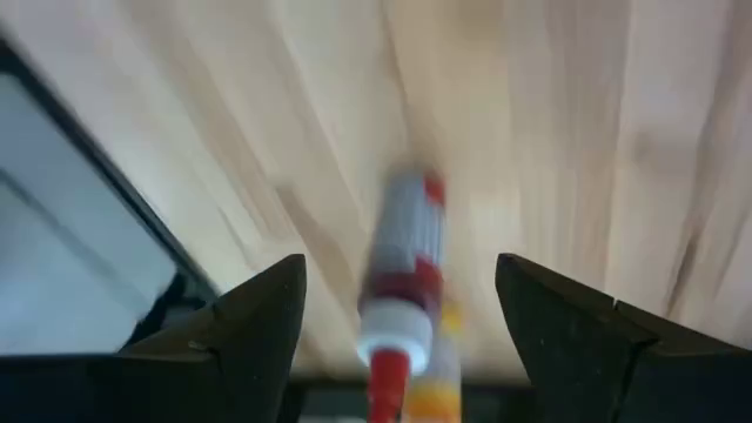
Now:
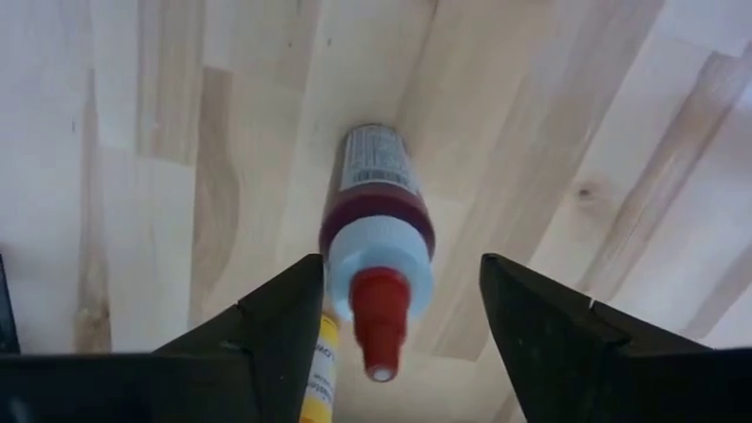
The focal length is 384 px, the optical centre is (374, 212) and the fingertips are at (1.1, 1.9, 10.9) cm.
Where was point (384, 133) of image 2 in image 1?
[407, 171]
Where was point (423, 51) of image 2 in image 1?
[406, 97]
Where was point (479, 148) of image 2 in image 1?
[502, 149]
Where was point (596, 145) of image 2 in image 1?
[628, 103]
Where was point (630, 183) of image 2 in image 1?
[697, 120]
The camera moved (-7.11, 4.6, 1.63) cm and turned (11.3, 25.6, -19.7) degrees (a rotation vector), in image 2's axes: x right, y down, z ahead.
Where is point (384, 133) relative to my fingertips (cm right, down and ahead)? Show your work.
Same point in image 1: (407, 171)
Lens distortion: small
With the camera's turn undone = (407, 171) rotated by (-11.3, -25.6, 19.7) degrees = (231, 230)
Parallax in x = 231 - 384 = -153 px
Pixels from centre = 231 - 374 = -143 px
Depth = (focal length * move right - pixels from centre * move ahead) / parallax = (384 * (-7.11) - (-143) * 1.63) / (-153) = (-2730.24 - (-233.09)) / (-153) = -2497.15 / (-153) = 16.3 cm
Right of the camera = (x - centre x) * depth / focal length = (384 - 374) * 16.3 / 384 = 0.4 cm
Down from the camera = (y - centre y) * depth / focal length = (133 - 212) * 16.3 / 384 = -3.4 cm
Offset = (right, down, depth) - fingertips = (0.4, -3.4, 16.3) - (1.1, 1.9, 10.9) = (-0.7, -5.3, 5.4) cm
Is that point where the fingertips would close? no
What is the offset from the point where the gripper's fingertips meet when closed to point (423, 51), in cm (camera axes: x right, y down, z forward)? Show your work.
Same point in image 1: (406, 97)
Lens distortion: small
With the camera's turn undone = (406, 97) rotated by (-11.3, -25.6, 19.7) degrees = (259, 160)
Parallax in x = 259 - 423 = -164 px
Pixels from centre = 259 - 374 = -115 px
Depth = (focal length * move right - pixels from centre * move ahead) / parallax = (384 * (-7.11) - (-115) * 1.63) / (-164) = (-2730.24 - (-187.45)) / (-164) = -2542.79 / (-164) = 15.5 cm
Right of the camera = (x - centre x) * depth / focal length = (423 - 374) * 15.5 / 384 = 2.0 cm
Down from the camera = (y - centre y) * depth / focal length = (51 - 212) * 15.5 / 384 = -6.5 cm
Offset = (right, down, depth) - fingertips = (2.0, -6.5, 15.5) - (1.1, 1.9, 10.9) = (0.9, -8.4, 4.6) cm
Is that point where the fingertips would close? no
